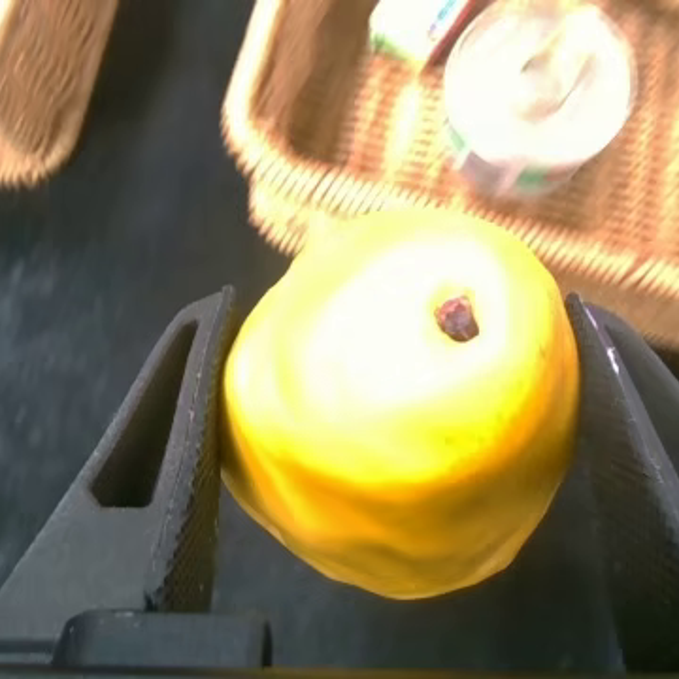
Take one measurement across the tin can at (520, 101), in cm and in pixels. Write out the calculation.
Real size ~ 6.8 cm
Opposite edges: (446, 101), (632, 101)
Apparent size = 632 - 446 = 186 px
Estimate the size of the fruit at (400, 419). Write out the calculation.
Real size ~ 7.1 cm
Opposite edges: (397, 597), (405, 212)
Apparent size = sqrt((405 - 397)**2 + (597 - 212)**2) = 385 px
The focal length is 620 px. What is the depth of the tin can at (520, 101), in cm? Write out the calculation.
Depth = focal length * real size / apparent size = 620 * 6.8 / 186 = 22.7 cm
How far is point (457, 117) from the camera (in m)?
0.218
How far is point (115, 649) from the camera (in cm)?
6.7
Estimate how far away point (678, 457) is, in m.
0.101
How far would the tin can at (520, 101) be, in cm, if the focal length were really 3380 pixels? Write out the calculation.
Depth = focal length * real size / apparent size = 3380 * 6.8 / 186 = 123.6 cm
